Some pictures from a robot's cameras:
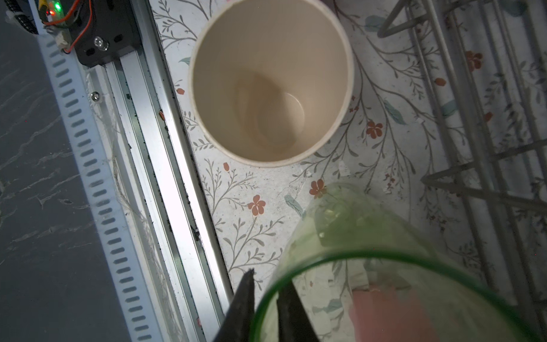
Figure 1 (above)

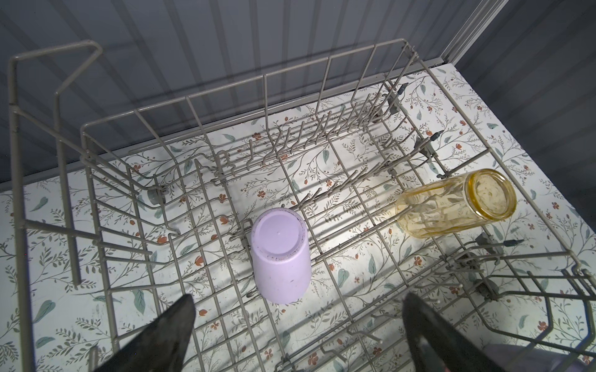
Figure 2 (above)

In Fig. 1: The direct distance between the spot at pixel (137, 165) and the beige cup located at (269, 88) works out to 164 mm.
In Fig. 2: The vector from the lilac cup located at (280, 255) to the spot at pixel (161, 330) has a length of 137 mm.
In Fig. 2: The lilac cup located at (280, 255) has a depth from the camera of 205 mm.
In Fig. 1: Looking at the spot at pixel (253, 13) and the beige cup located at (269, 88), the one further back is the beige cup located at (269, 88).
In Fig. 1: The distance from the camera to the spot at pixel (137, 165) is 217 mm.
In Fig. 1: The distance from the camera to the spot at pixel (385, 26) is 180 mm.
